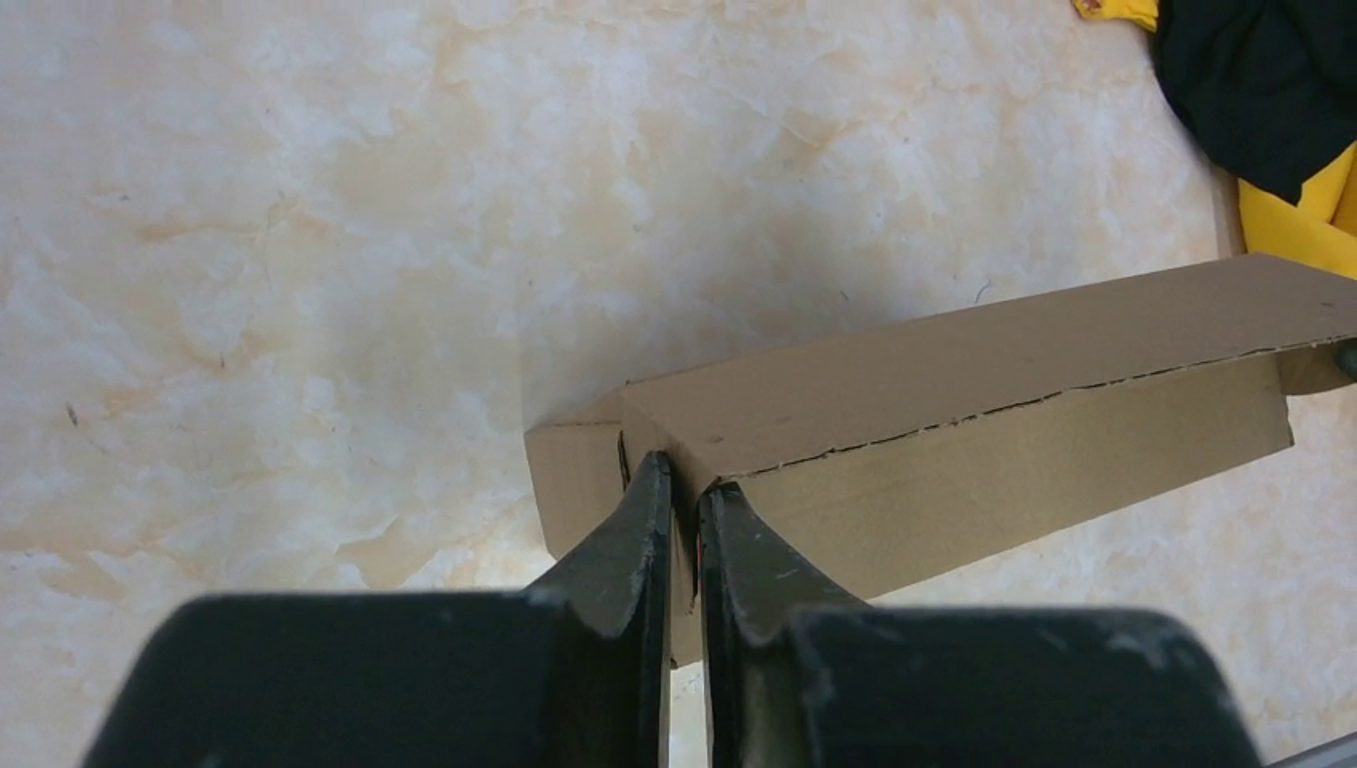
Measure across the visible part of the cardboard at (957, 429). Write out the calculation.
Actual size ≈ 7.2 cm
Edge pixels: (919, 320), (1000, 551)
Size in pixels = √((1000 − 919)² + (551 − 320)²) = 245 px
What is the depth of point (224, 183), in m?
0.299
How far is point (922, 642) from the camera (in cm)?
3.2
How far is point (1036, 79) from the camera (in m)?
0.468
